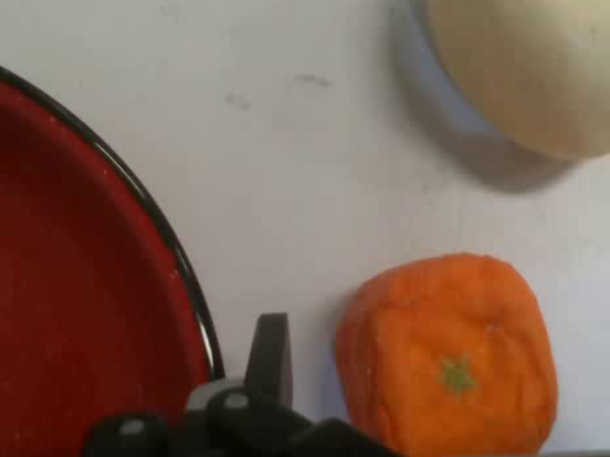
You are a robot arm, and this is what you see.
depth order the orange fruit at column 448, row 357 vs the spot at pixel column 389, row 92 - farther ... the spot at pixel column 389, row 92
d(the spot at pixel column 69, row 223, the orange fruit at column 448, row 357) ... 0.116 m
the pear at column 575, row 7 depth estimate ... 0.194 m
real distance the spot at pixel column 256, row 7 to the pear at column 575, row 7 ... 0.108 m
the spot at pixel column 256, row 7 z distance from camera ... 0.261 m
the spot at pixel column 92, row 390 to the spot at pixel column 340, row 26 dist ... 0.137 m
